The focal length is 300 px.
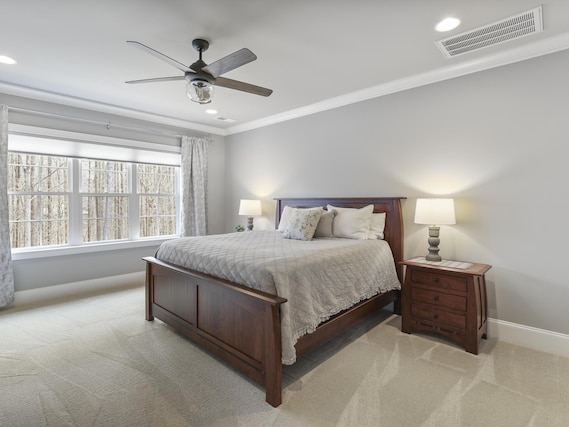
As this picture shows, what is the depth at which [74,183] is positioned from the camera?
13.6 ft

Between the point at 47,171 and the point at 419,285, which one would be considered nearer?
the point at 419,285

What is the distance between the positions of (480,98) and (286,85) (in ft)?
6.54

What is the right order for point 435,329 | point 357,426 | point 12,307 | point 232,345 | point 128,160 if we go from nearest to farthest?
point 357,426 → point 232,345 → point 435,329 → point 12,307 → point 128,160

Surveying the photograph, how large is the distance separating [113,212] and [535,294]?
5219mm

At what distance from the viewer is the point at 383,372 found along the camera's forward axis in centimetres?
229

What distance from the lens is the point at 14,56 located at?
109 inches

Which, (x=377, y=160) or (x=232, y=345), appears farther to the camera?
(x=377, y=160)

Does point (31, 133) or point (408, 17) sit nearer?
point (408, 17)

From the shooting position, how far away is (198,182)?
205 inches

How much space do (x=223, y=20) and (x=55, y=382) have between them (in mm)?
2879

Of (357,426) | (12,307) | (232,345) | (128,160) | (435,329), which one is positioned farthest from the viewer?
(128,160)

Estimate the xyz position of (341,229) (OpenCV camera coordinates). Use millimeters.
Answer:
(660, 188, 3573)

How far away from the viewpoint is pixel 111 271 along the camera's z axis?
438cm

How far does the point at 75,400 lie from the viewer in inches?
73.8

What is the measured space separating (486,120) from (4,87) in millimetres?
5231

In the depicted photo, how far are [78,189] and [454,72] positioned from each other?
4873mm

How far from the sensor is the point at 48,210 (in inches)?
157

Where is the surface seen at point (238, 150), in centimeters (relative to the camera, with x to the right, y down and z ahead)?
(-86, -117, 558)

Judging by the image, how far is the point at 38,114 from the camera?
367cm

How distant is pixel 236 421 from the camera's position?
1744 millimetres

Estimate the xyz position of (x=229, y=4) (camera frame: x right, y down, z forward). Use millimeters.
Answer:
(-384, -1445, 2077)

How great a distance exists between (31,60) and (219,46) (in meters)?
1.91
